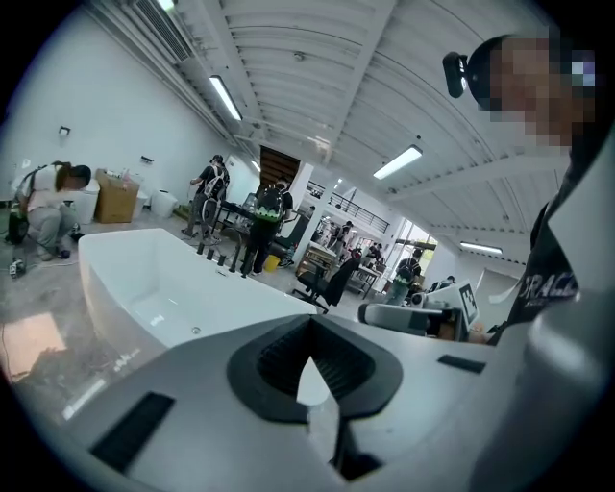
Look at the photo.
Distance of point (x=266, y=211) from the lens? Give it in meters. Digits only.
1.653
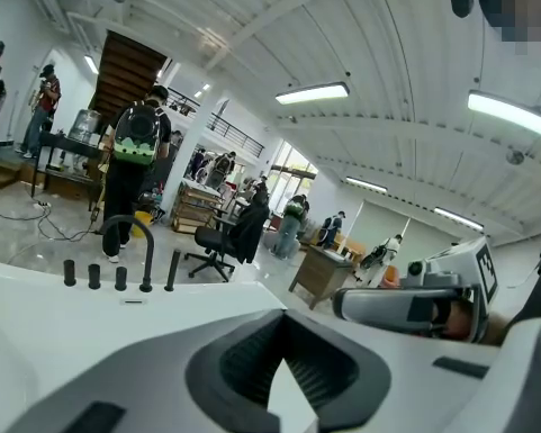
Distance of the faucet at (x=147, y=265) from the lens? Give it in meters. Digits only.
0.533
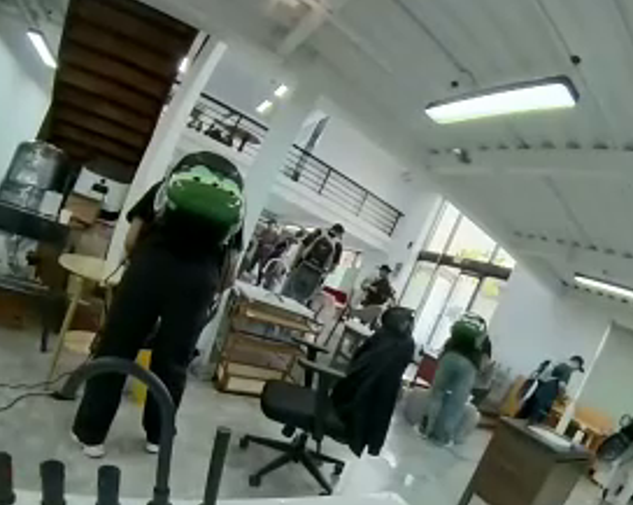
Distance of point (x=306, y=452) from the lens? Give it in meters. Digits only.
1.693
